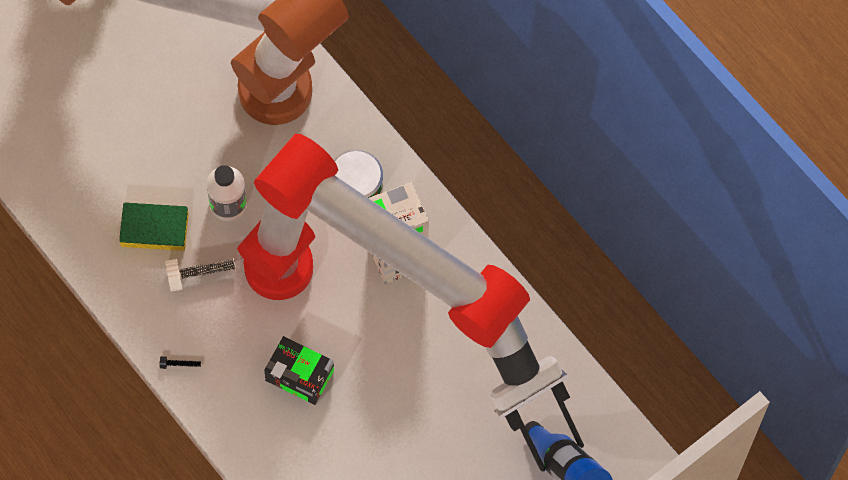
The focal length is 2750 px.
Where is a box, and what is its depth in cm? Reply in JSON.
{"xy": [299, 370], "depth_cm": 416.5}
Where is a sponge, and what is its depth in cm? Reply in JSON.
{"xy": [154, 226], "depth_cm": 427.3}
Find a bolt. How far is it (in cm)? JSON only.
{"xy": [194, 271], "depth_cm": 424.3}
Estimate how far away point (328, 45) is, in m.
5.095
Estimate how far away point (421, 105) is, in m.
5.053
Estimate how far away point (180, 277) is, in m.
4.239
